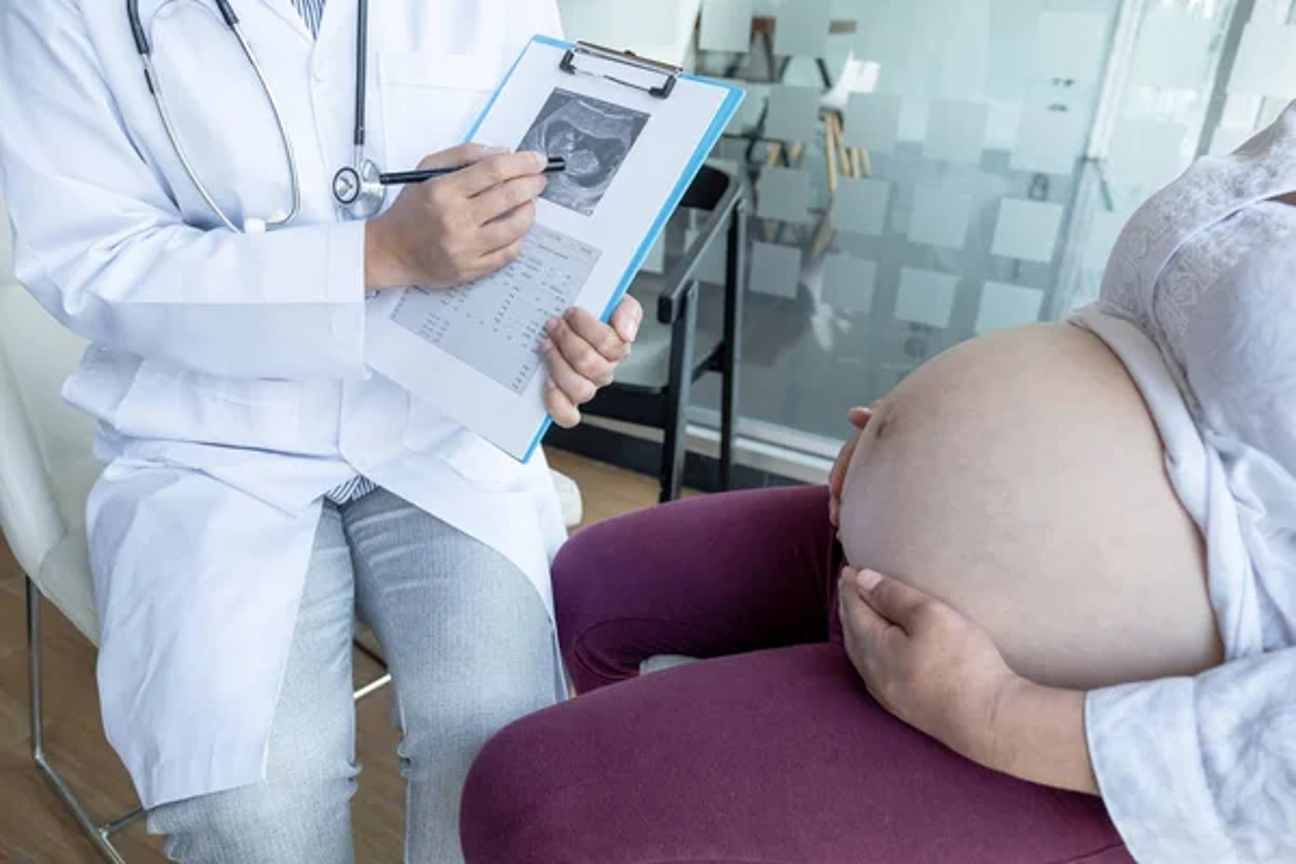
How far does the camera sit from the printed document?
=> Roughly 97.7 centimeters.
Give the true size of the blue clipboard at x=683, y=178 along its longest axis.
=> About 29.6 centimeters.
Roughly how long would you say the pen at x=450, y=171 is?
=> It's about 13.5 centimeters long.
